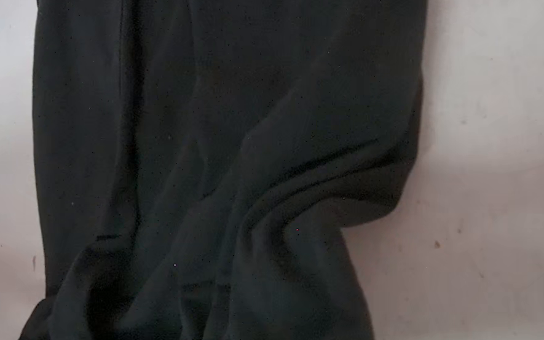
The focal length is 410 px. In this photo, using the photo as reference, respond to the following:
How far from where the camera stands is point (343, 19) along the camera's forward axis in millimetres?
168

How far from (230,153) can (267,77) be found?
0.035m

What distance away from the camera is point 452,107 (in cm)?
16.7

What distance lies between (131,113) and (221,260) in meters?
0.095

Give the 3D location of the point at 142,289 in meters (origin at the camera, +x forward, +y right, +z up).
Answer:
(0.204, -0.068, -0.059)

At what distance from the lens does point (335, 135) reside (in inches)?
6.52

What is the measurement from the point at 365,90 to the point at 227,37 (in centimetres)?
7.2

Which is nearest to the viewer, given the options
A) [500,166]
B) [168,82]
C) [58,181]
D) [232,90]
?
[500,166]

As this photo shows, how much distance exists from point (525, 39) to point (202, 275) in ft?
0.488

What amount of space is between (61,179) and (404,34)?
8.09 inches

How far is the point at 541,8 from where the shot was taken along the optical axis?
161 mm

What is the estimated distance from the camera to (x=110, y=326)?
0.203 m

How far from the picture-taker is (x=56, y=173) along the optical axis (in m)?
0.251

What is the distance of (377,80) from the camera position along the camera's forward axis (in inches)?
6.45

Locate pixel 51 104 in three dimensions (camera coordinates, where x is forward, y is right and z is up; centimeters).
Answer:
(25.3, -14.2, 3.9)

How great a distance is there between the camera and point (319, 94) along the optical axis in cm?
16.3

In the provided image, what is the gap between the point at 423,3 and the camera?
0.560 ft

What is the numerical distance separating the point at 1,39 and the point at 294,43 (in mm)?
261

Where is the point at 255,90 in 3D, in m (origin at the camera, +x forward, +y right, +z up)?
(0.190, -0.009, 0.032)

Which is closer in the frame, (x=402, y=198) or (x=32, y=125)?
(x=402, y=198)

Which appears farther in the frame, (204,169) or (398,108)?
(204,169)

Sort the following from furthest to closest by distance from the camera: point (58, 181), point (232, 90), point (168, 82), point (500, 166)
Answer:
point (58, 181), point (168, 82), point (232, 90), point (500, 166)

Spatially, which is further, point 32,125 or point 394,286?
point 32,125
